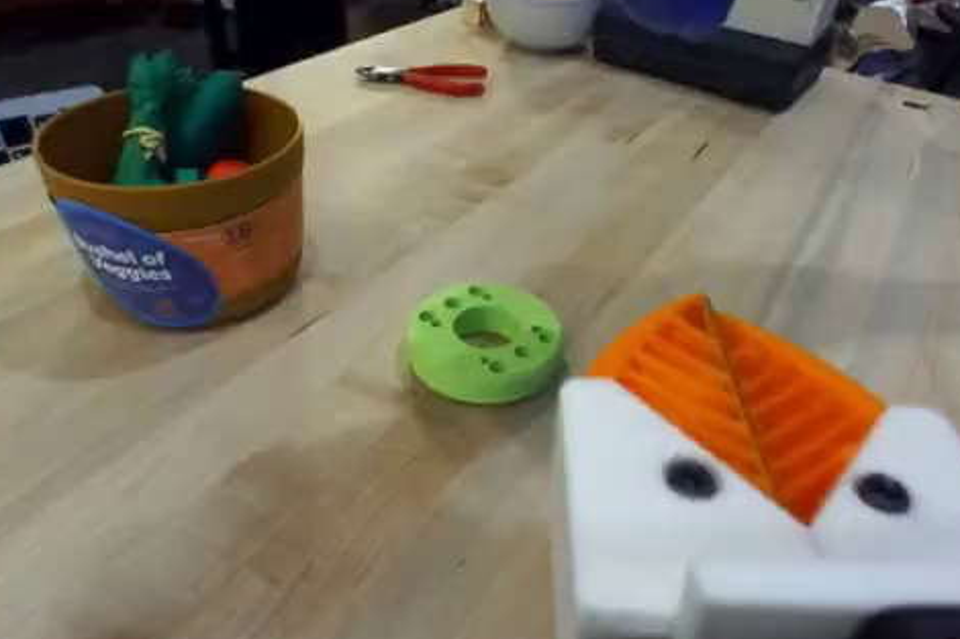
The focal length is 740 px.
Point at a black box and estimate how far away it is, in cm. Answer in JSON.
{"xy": [736, 60], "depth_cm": 76.7}
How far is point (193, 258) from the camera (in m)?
0.39
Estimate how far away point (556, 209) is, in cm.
57.2
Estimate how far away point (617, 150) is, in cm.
66.7
